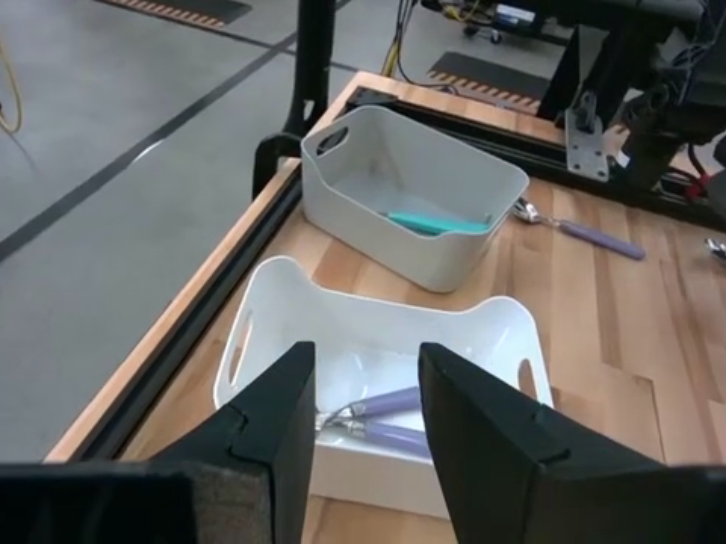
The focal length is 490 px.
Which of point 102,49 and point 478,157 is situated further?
point 102,49

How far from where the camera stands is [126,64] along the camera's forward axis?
8.049 ft

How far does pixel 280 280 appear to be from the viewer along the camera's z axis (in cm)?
34.2

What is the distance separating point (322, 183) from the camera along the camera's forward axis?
1.481ft

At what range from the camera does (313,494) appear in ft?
1.007

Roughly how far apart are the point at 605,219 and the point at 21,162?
2.023 meters

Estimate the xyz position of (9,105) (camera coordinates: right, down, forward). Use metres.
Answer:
(-1.554, -0.737, 2.027)

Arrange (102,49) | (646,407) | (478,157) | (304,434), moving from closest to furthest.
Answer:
(304,434) < (646,407) < (478,157) < (102,49)

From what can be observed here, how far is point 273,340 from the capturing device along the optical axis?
354 millimetres

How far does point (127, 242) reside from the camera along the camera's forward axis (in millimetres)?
1580

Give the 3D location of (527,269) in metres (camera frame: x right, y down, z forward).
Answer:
(0.163, -0.002, 0.505)

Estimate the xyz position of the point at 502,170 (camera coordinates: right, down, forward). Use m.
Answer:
(0.135, -0.099, 0.489)

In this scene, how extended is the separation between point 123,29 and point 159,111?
96.9 cm

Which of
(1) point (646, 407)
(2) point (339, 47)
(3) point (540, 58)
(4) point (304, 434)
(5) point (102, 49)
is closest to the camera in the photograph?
(4) point (304, 434)

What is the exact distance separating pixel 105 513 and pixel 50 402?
1386mm

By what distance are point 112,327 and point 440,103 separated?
1.102m

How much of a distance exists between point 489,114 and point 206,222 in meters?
1.229

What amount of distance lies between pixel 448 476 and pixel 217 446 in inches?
1.82

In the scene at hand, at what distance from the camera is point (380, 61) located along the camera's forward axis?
299.9 centimetres

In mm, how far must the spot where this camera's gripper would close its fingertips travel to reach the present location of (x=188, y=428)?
258

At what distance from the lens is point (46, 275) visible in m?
1.426

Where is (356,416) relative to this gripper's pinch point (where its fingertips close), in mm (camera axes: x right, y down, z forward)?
(-7, 81, 232)

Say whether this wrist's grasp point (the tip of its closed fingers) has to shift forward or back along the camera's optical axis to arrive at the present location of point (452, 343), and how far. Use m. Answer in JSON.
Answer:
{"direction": "forward", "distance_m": 0.268}

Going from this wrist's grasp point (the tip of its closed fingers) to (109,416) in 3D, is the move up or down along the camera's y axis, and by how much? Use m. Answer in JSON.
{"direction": "down", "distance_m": 0.074}

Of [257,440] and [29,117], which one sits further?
[29,117]

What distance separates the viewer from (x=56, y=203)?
1.659 metres

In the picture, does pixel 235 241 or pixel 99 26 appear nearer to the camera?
pixel 235 241
